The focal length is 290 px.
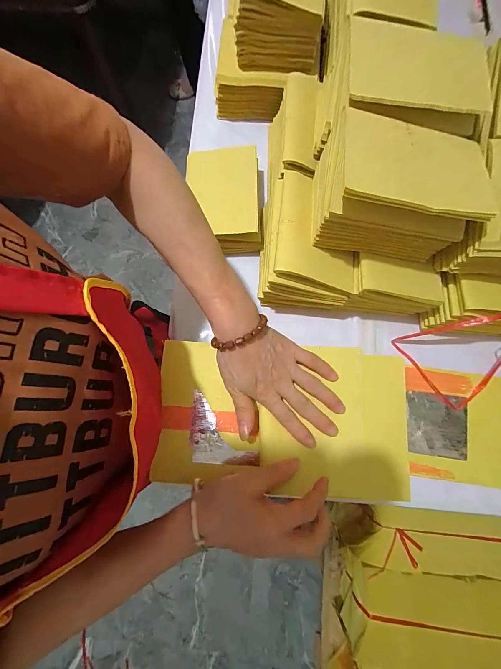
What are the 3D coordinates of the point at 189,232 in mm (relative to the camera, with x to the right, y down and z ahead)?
(-56, -94, 269)

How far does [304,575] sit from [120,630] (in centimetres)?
79.0

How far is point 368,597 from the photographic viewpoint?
2.787 ft

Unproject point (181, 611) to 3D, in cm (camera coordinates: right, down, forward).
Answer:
(-28.5, 114.8, 121.1)

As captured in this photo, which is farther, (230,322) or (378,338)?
(378,338)

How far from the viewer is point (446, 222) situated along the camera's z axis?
0.995 feet

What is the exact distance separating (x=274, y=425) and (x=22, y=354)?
23.7cm

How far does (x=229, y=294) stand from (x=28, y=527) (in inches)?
8.48

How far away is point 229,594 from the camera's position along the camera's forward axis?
120.1cm

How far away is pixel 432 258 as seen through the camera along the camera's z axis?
38.6 centimetres

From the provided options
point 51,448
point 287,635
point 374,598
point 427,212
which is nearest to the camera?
point 51,448

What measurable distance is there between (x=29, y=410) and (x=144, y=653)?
1.647m

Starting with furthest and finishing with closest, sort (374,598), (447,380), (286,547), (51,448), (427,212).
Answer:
(374,598), (447,380), (427,212), (286,547), (51,448)

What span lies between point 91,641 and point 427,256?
5.939 ft

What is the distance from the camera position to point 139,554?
258 millimetres

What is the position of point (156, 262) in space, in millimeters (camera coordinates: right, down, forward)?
(-476, -362, 1477)

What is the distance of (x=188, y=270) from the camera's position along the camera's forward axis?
0.907ft

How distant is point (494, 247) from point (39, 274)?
0.425 metres

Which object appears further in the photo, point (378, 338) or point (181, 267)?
point (378, 338)

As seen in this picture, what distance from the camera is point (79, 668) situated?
3.862 ft

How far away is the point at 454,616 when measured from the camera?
78.3cm

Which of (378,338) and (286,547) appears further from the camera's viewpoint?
(378,338)

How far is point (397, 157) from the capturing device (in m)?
0.327
